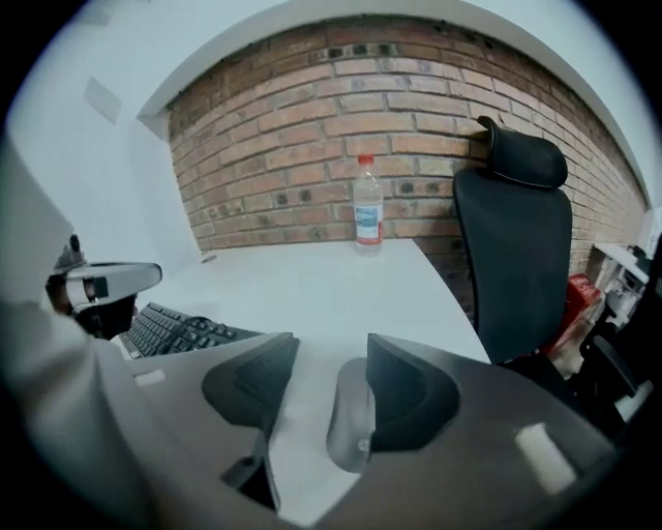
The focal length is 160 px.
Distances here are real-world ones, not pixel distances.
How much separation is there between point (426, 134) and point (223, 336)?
0.603 meters

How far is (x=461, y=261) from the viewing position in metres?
0.445

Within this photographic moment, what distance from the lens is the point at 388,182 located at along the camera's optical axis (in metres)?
0.388

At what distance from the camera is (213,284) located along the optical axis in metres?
0.352

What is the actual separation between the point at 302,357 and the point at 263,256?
1.205ft

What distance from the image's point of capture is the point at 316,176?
411 millimetres

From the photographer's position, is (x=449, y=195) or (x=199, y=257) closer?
(x=449, y=195)

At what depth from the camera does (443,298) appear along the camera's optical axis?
0.222 meters

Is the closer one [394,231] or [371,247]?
[371,247]

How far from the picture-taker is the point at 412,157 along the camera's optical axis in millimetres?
344

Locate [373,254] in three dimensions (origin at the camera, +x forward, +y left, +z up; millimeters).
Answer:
(368, -103, 18)

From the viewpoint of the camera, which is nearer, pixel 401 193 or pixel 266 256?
pixel 401 193

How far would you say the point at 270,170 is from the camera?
0.418m

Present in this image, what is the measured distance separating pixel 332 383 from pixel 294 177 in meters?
0.482

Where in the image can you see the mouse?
(350, 414)

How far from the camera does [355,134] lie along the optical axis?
34.1 cm

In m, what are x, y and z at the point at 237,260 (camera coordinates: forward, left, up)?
(0.464, 0.304, 0.004)

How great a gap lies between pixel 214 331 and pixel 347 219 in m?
0.415
